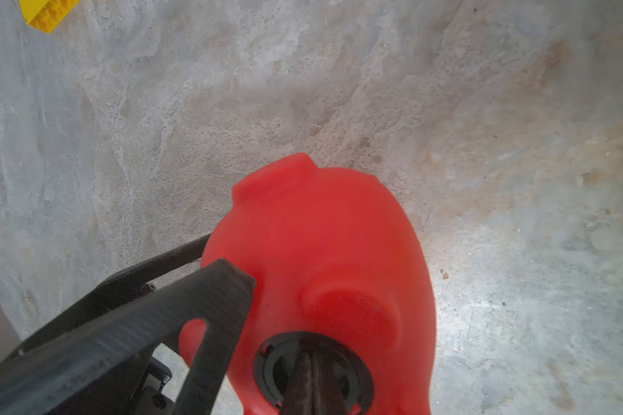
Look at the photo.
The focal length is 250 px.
Depth aside, aligning with the red piggy bank at <325, 249> needs a move of 0.2 inches right and 1.7 inches up.
The straight-line distance between the gripper tips and the black plug at <270, 367> is 0.6 inches.
